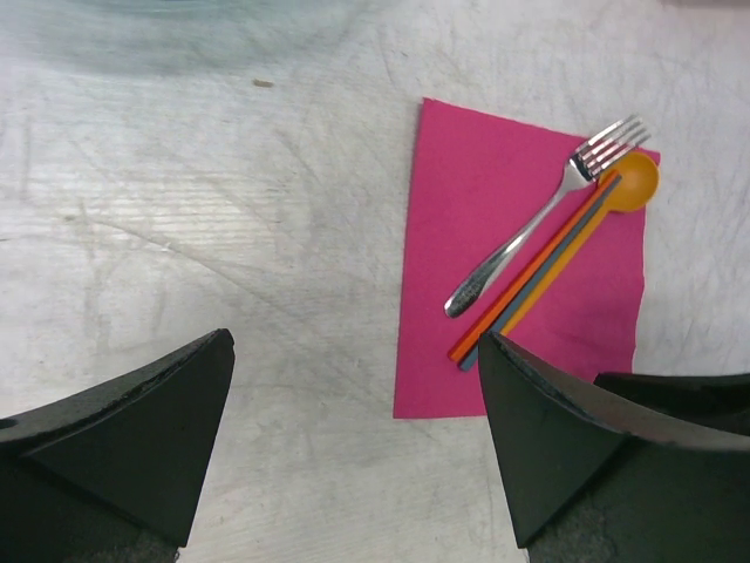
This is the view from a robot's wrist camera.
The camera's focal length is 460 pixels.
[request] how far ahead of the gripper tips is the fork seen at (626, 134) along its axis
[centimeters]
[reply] Approximately 23.2 cm
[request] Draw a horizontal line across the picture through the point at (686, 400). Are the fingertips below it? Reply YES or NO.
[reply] NO
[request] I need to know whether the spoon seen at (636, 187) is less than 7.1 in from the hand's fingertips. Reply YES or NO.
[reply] NO
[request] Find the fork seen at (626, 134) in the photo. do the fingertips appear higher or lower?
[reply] Lower
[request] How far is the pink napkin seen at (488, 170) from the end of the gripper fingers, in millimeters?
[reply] Approximately 201 mm
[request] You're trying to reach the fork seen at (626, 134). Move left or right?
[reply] Right
